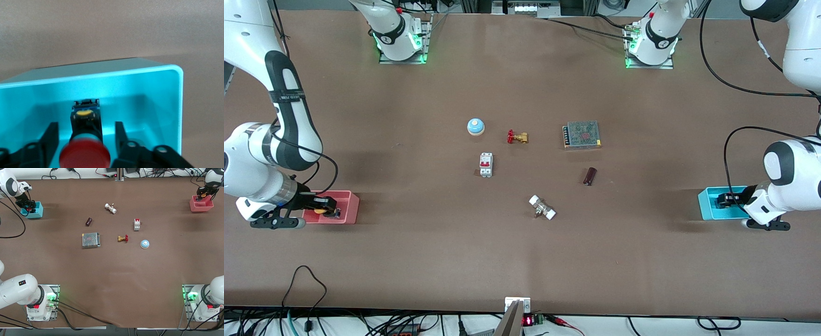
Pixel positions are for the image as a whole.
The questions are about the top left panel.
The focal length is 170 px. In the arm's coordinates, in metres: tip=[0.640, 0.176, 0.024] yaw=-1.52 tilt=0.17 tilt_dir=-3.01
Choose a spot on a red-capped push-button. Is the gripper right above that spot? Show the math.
Red-capped push-button: pixel (85, 151)
Going straight down, the gripper lands at: (88, 114)
Gap right in the image: about 0.001 m
Gap up in the image: about 0.018 m (measured parallel to the ground, though from here the point appears below the landing spot)
Image right, in the arm's axes = (cos(yaw), sin(yaw)) = (cos(-1.52), sin(-1.52)) = (0.051, -0.999)
Image up, in the arm's axes = (-sin(yaw), cos(yaw)) = (0.999, 0.051)
Move = gap right * image right + gap up * image up = 0.001 * (0.051, -0.999) + 0.018 * (0.999, 0.051) = (0.018, 0.000) m
Goal = tip + move = (0.640, 0.176) + (0.018, 0.000) = (0.658, 0.176) m
Distance to move = sqrt(0.018^2 + 0.000^2) = 0.018 m
Lined up (within 0.02 m)? 0.018 < 0.02, so yes
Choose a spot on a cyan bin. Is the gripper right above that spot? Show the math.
Cyan bin: pixel (163, 96)
Going straight down, the gripper lands at: (88, 114)
Gap right in the image: about 0.068 m
Gap up in the image: about 0.041 m
Image right, in the arm's axes = (cos(yaw), sin(yaw)) = (cos(-1.52), sin(-1.52)) = (0.051, -0.999)
Image up, in the arm's axes = (-sin(yaw), cos(yaw)) = (0.999, 0.051)
Move = gap right * image right + gap up * image up = 0.068 * (0.051, -0.999) + 0.041 * (0.999, 0.051) = (0.044, -0.066) m
Goal = tip + move = (0.640, 0.176) + (0.044, -0.066) = (0.684, 0.110) m
Distance to move = sqrt(0.044^2 + (-0.066)^2) = 0.079 m
Lined up (within 0.02 m)? 0.079 >= 0.02, so no
